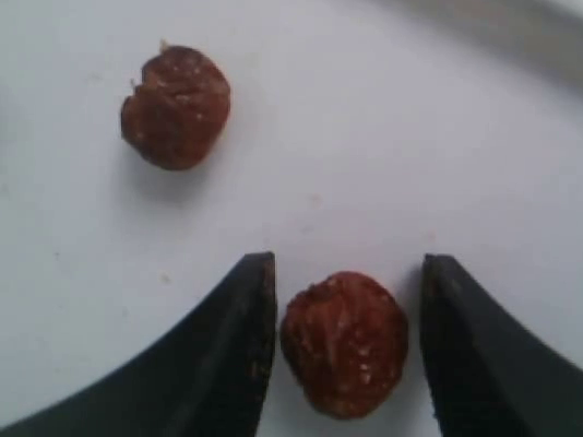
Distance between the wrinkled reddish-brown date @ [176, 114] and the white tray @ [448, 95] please approximately 0.056 metres
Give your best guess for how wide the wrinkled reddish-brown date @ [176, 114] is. approximately 0.017 metres
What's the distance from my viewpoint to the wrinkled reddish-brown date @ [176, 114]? approximately 0.101 metres
